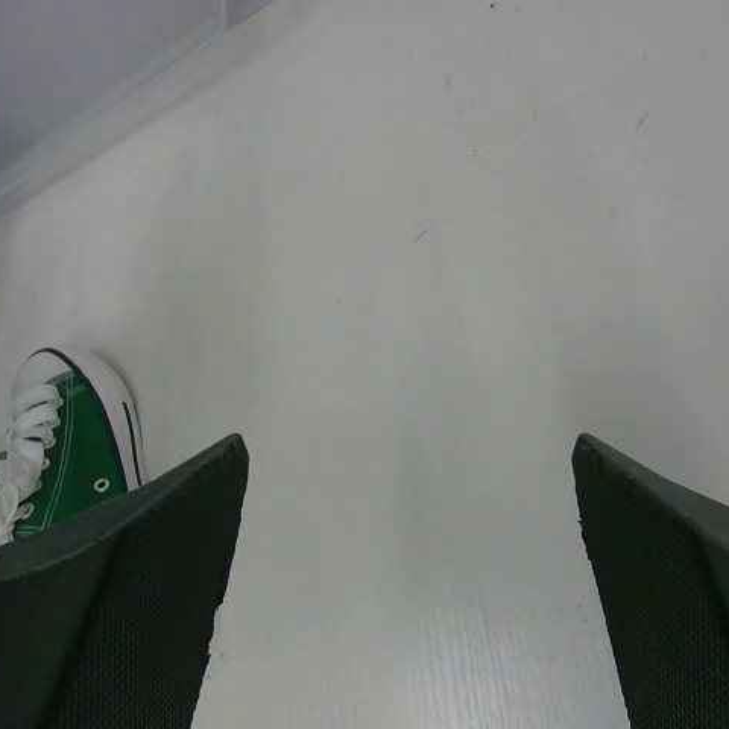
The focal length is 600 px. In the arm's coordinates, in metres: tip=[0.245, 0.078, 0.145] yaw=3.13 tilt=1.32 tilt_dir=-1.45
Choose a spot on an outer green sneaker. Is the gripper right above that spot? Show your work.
Outer green sneaker: at (69, 456)
Going straight down, the gripper lands at: (547, 527)
Offset right in the picture ≈ -0.265 m
Offset up in the picture ≈ 0.053 m
Picture right, in the arm's axes = (cos(yaw), sin(yaw)) = (cos(3.13), sin(3.13)) = (-1.000, 0.012)
Picture up, in the arm's axes = (-sin(yaw), cos(yaw)) = (-0.012, -1.000)
Move = offset right × picture right + offset up × picture up = -0.265 × (-1.000, 0.012) + 0.053 × (-0.012, -1.000) = (0.264, -0.056) m
New position = tip + move = (0.245, 0.078) + (0.264, -0.056) = (0.509, 0.022) m
Length of the move = √(0.264² + (-0.056)²) = 0.270 m
Lined up (within 0.02 m)? 0.270 ≥ 0.02, so no
